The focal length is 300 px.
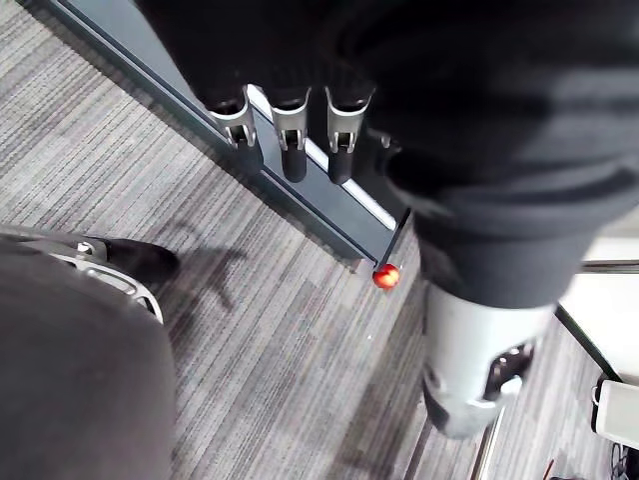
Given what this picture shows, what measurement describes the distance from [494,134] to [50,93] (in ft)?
2.197

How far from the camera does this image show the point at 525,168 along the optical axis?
2.11 inches

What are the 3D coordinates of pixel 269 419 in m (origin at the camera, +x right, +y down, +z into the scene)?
(-0.117, 0.338, 0.600)

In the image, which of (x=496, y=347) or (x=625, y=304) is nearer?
(x=496, y=347)

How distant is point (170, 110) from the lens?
54.3 centimetres

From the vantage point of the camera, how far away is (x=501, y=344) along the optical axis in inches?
3.17

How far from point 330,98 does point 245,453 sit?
65.4 cm

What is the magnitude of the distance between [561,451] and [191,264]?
1337mm

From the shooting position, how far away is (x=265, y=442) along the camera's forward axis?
59.3 cm

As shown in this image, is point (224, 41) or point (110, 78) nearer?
point (224, 41)

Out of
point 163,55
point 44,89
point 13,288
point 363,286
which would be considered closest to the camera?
point 13,288

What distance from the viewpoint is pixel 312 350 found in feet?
2.136

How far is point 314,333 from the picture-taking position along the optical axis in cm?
65.6

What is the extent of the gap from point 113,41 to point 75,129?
0.545 feet

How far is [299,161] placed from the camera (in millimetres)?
178

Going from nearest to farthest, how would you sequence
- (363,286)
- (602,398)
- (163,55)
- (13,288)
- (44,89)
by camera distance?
(13,288) < (163,55) < (44,89) < (363,286) < (602,398)

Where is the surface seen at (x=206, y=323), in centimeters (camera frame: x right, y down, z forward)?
(-22.5, 13.8, 56.0)

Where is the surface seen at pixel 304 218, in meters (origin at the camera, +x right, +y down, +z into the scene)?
(-0.047, -0.059, 0.591)

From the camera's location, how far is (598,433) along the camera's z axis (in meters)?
1.122

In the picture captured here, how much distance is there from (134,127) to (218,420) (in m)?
0.543

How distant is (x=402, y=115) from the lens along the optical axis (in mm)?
61

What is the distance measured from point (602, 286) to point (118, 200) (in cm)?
116.9

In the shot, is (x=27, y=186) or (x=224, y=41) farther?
(x=27, y=186)
